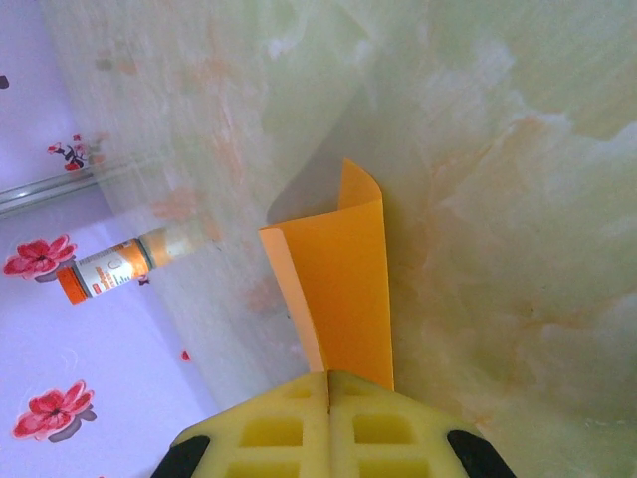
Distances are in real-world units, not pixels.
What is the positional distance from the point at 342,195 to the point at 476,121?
0.048 meters

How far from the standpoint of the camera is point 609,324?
0.066m

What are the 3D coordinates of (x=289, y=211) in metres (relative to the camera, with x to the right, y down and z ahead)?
(-0.012, -0.010, 0.144)

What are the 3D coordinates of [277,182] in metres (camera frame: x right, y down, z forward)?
(-0.016, -0.021, 0.142)

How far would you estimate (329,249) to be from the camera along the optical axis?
0.104 m

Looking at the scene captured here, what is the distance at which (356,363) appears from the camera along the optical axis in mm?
112

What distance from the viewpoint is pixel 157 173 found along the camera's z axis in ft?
0.947

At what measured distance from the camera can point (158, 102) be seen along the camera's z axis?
0.712ft

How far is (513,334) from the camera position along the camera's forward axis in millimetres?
84

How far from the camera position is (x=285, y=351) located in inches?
8.59

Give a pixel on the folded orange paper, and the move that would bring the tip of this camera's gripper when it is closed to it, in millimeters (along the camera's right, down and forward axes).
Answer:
(343,288), offset (4, -23, 13)

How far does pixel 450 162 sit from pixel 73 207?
0.854 meters

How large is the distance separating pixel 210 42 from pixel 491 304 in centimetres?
12.7

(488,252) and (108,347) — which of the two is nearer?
(488,252)

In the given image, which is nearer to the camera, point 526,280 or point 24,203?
point 526,280

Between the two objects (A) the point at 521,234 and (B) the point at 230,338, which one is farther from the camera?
(B) the point at 230,338

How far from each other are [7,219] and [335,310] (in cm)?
84.3

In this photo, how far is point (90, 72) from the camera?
33.8cm
